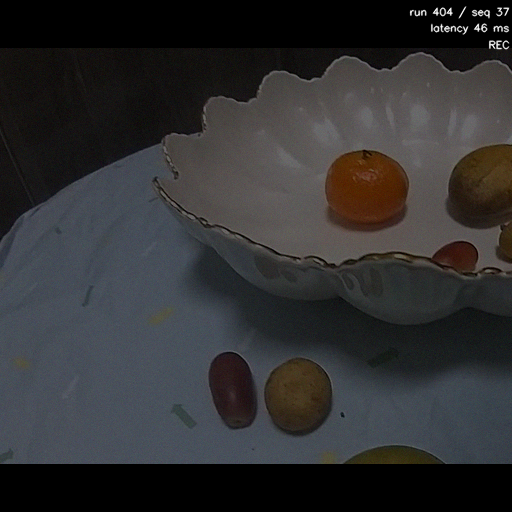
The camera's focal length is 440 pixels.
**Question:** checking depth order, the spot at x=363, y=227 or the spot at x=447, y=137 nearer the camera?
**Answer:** Should be the spot at x=363, y=227.

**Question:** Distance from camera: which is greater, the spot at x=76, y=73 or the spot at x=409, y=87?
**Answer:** The more distant is the spot at x=76, y=73.

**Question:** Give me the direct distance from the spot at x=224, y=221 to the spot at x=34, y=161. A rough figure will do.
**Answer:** About 36 cm apart.

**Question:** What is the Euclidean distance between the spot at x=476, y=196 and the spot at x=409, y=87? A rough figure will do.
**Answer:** 15 cm

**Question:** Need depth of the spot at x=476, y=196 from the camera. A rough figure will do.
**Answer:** The spot at x=476, y=196 sits about 21 cm away.

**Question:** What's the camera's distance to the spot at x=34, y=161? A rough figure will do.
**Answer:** 47 cm, roughly.

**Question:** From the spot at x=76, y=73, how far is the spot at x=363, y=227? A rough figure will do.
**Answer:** ~43 cm

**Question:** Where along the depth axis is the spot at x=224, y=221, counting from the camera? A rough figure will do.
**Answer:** Close to 23 cm.

